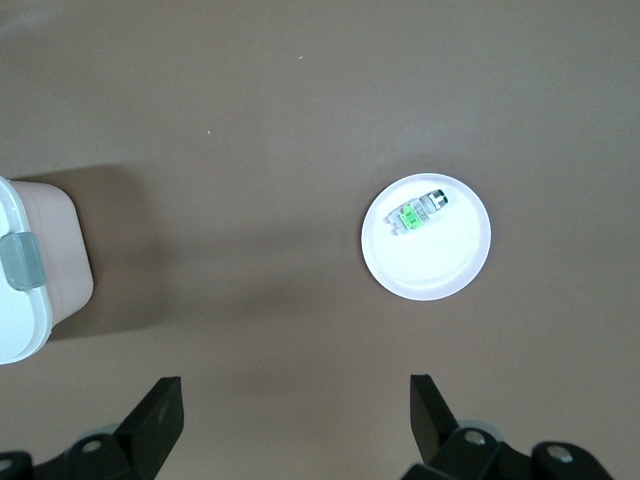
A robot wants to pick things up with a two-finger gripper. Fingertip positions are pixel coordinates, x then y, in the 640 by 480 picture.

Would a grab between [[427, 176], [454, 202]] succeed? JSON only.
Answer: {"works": false, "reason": "slips"}

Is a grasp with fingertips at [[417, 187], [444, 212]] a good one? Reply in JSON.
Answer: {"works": true}

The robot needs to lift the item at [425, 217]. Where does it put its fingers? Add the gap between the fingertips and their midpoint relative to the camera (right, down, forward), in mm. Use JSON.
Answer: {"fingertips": [[405, 193], [426, 226]], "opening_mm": 57, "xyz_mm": [135, -45, 557]}

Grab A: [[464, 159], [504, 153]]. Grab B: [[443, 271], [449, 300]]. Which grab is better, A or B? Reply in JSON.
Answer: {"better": "B", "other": "misses"}

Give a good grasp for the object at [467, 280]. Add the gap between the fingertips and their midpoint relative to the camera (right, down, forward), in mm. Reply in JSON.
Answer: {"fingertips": [[383, 294], [397, 275]], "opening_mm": 36, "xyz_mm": [102, 64, 578]}

